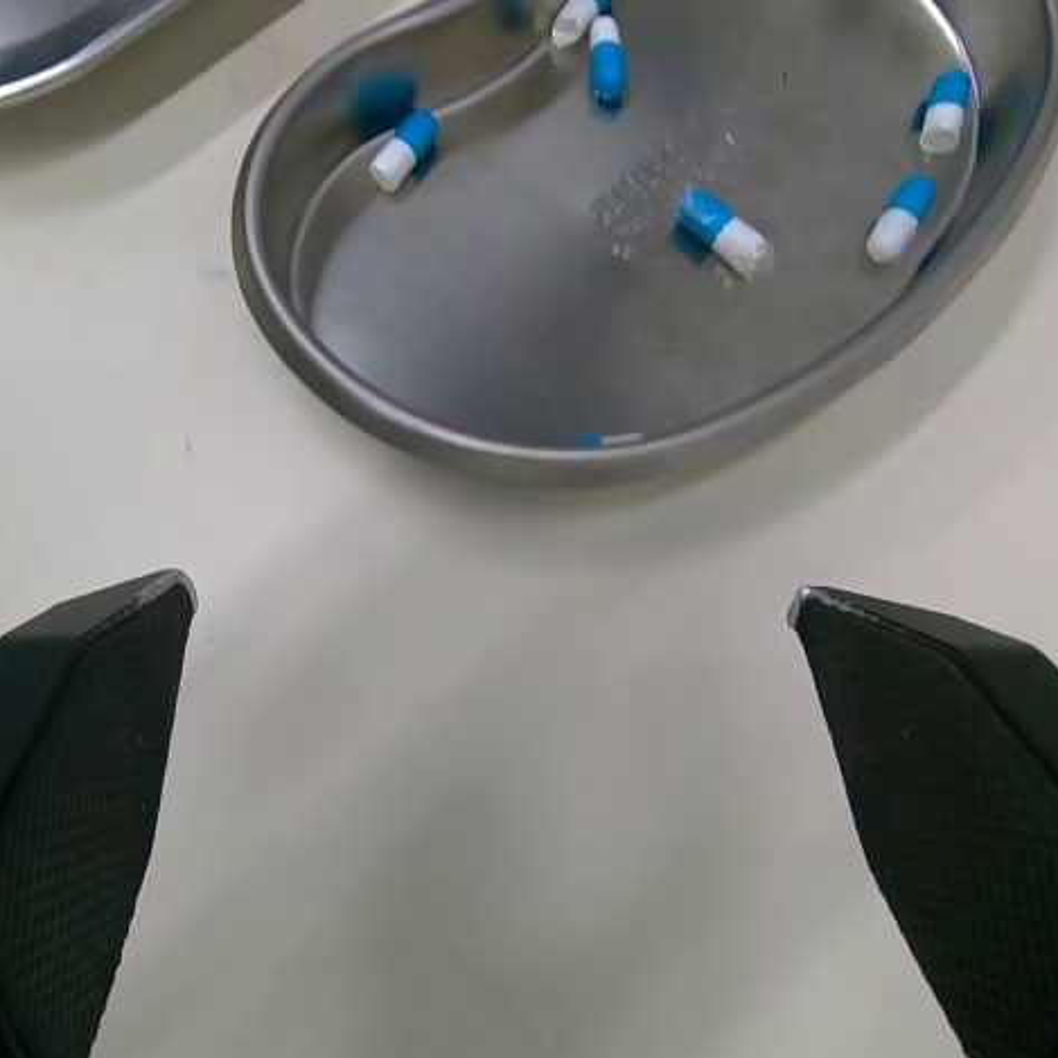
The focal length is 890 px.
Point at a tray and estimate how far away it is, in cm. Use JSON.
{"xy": [508, 316], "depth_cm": 18.4}
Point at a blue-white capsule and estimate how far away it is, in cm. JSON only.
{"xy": [950, 100], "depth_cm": 18.5}
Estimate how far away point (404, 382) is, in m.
0.173
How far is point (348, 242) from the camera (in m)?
0.186
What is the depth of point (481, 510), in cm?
17.2
